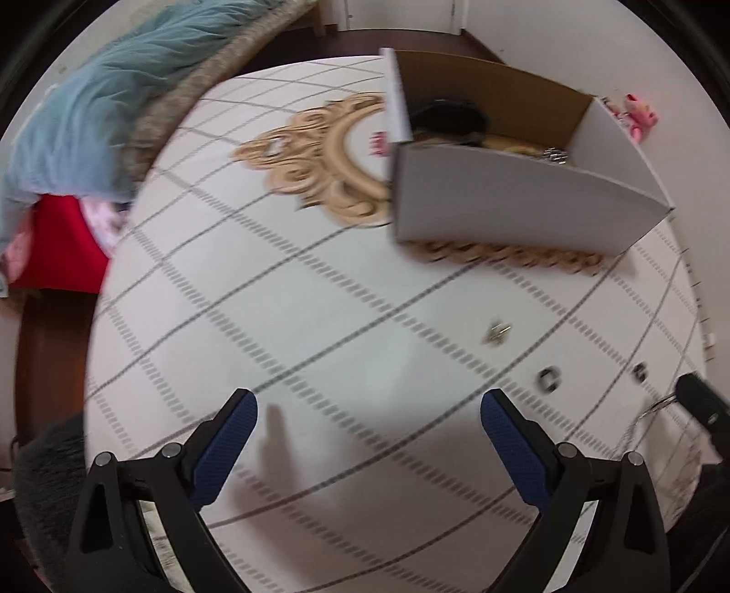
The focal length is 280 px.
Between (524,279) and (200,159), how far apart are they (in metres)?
0.275

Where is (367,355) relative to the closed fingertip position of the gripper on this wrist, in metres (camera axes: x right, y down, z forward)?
(0.000, -0.013, 0.005)

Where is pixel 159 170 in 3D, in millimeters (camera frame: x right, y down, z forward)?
(-207, -139, 195)

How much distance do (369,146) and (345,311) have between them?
13.0 cm

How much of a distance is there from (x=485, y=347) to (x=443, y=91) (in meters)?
0.180

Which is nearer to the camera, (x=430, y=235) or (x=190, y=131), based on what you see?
(x=430, y=235)

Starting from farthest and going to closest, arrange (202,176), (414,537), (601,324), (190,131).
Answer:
(190,131), (202,176), (601,324), (414,537)

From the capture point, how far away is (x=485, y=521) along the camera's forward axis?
10.5cm

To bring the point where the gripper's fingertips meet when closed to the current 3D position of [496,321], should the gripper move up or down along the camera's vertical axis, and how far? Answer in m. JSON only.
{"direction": "up", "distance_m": 0.029}

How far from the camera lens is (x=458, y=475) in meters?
0.115

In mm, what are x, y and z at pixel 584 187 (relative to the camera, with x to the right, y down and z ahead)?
(102, -58, 93)

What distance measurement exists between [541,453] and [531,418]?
0.221 ft

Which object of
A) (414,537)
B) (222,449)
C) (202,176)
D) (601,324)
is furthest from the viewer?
(202,176)

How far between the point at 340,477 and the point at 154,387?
123mm

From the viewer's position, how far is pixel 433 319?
14.0 cm

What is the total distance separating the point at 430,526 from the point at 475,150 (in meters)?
0.168

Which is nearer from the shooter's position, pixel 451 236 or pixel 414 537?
pixel 414 537

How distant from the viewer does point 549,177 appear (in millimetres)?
92

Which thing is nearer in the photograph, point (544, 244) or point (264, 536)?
point (264, 536)

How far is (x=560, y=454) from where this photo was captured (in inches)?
2.44

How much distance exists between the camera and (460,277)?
0.483 ft

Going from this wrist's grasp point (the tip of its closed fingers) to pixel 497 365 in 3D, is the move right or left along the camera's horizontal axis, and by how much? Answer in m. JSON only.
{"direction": "right", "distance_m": 0.067}

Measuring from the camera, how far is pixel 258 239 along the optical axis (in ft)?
0.523

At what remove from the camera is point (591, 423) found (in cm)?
11.6

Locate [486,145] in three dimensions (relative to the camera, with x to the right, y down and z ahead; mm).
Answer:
(94, -131, 179)

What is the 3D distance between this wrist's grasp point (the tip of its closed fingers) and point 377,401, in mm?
10

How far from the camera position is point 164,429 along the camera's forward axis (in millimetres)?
123
